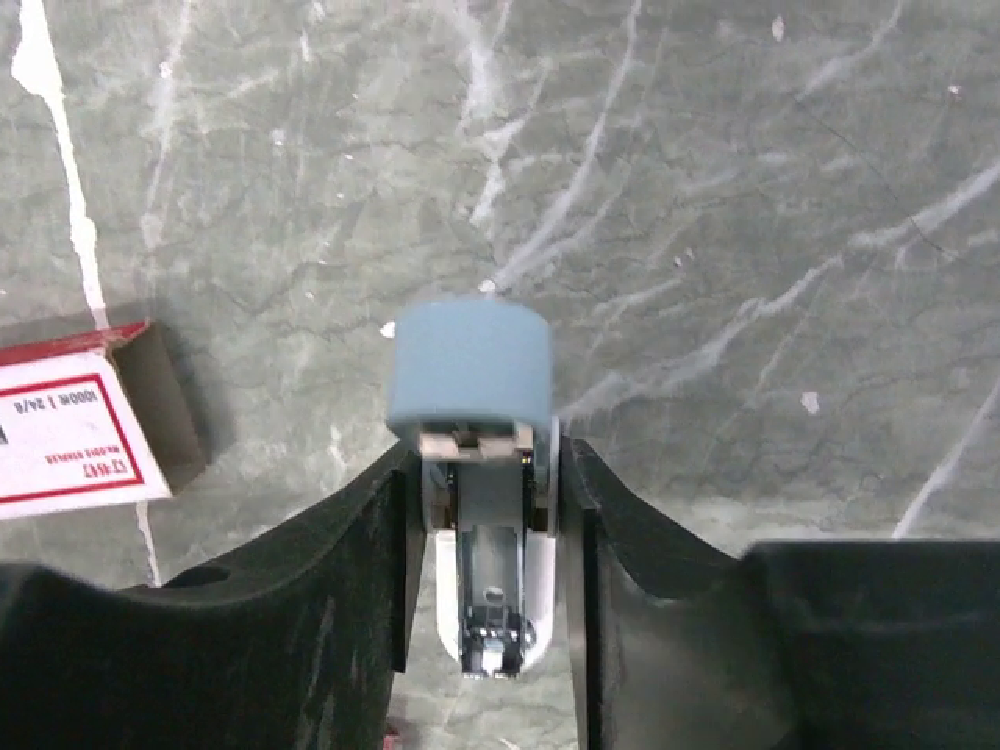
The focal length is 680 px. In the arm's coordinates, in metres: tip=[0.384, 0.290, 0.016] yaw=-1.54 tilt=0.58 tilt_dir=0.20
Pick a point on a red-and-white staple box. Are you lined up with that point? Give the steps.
Red-and-white staple box: at (17, 422)
Where the gripper would land: (493, 456)
Offset right in the picture ≈ -0.106 m
Offset up in the picture ≈ 0.008 m
Picture right, in the arm's axes = (cos(yaw), sin(yaw)) = (cos(-1.54), sin(-1.54)) = (0.031, -1.000)
Picture up, in the arm's axes = (-sin(yaw), cos(yaw)) = (1.000, 0.031)
Move = offset right × picture right + offset up × picture up = -0.106 × (0.031, -1.000) + 0.008 × (1.000, 0.031) = (0.005, 0.106) m
New position = tip + move = (0.384, 0.290) + (0.005, 0.106) = (0.389, 0.396) m
Distance to move = √(0.005² + 0.106²) = 0.106 m
Lined up (within 0.02 m)? 0.106 ≥ 0.02, so no
